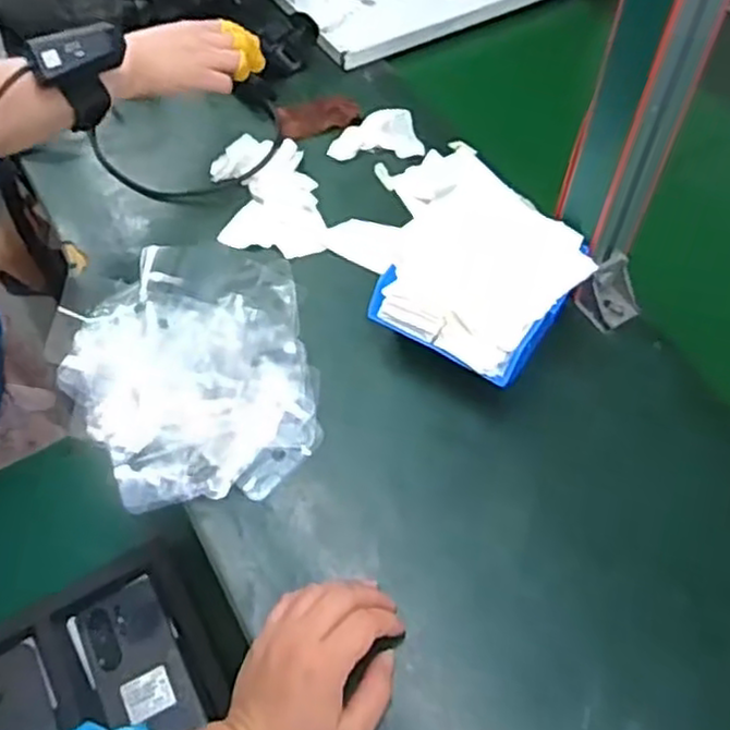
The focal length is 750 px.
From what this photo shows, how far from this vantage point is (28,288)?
3.692ft

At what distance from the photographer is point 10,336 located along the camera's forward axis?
1.108 meters

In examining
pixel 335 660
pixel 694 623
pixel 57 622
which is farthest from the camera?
pixel 57 622

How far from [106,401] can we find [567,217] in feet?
1.253

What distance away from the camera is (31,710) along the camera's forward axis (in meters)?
0.673

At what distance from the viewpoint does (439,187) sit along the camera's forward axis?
2.275 feet

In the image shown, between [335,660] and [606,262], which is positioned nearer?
[335,660]

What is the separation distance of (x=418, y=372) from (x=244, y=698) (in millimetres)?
275

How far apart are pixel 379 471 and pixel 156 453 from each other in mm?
164

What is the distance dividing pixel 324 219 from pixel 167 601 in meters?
0.394

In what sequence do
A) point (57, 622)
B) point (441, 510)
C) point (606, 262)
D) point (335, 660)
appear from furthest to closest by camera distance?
point (57, 622) → point (606, 262) → point (441, 510) → point (335, 660)

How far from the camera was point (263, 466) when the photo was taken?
550mm

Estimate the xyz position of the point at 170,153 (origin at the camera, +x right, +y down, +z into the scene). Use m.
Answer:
(-0.196, -0.213, 0.760)

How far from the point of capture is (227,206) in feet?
2.353

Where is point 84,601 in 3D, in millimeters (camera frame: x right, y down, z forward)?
(-270, 228, 728)

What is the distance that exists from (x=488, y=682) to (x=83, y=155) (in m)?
0.615

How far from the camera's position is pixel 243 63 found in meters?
0.690

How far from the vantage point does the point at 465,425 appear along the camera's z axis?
0.574 m

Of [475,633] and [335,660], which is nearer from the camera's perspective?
[335,660]

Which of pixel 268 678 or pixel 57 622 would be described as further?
pixel 57 622

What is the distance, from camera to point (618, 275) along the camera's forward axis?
24.23 inches

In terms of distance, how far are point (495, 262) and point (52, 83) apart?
0.369m

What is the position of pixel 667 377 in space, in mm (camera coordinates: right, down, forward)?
(229, 9, 572)
